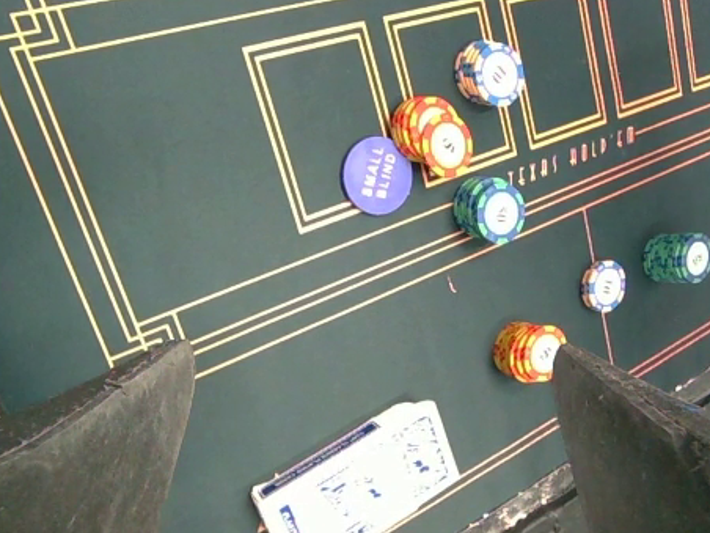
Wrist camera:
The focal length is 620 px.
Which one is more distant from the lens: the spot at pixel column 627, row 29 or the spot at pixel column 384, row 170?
The spot at pixel column 627, row 29
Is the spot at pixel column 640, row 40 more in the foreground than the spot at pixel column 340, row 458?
No
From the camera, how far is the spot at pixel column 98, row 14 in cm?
31.0 cm
